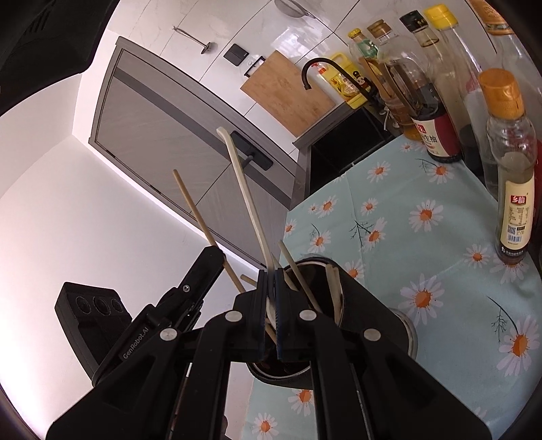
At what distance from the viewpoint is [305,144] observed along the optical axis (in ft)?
3.090

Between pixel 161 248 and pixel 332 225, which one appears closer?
pixel 332 225

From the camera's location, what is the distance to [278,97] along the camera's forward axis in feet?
2.653

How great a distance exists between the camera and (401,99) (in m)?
0.232

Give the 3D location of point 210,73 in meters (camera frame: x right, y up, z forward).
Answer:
(-0.278, 0.724, 0.776)

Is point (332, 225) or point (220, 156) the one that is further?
point (220, 156)

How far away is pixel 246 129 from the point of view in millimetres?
982

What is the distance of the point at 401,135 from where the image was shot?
0.402 m

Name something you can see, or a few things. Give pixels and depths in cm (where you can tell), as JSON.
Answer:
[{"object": "chopstick", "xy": [195, 210]}, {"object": "pale spoon", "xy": [246, 200]}, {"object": "daisy-print tablecloth", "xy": [423, 257], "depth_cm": 22.4}, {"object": "utensil holder", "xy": [369, 305], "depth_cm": 13.5}]

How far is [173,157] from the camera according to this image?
1178 mm

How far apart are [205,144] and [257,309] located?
1.174 metres

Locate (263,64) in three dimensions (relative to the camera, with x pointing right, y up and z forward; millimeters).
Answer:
(-26, 699, 705)

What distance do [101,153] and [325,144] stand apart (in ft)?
5.407

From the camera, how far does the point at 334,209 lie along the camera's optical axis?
0.468 meters

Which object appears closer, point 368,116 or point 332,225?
point 332,225

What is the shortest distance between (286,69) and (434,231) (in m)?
0.845

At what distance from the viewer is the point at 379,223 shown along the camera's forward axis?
0.331 metres

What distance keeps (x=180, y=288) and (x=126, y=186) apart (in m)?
1.621
